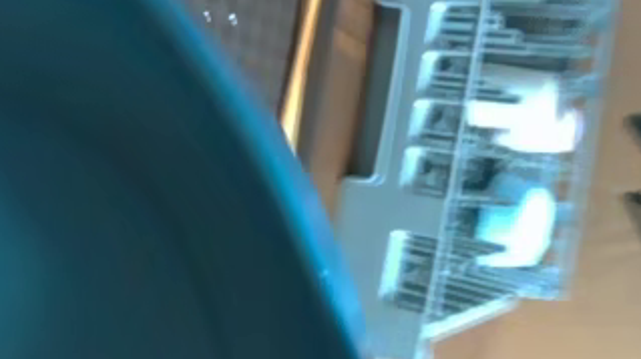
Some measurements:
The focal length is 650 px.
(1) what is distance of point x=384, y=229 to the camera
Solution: 546 mm.
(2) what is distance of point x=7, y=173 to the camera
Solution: 137 mm.
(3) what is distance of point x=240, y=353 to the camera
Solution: 121 mm.
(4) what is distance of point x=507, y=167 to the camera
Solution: 797 mm.
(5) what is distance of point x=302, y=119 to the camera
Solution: 496 mm.
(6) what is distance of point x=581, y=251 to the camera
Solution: 955 mm.
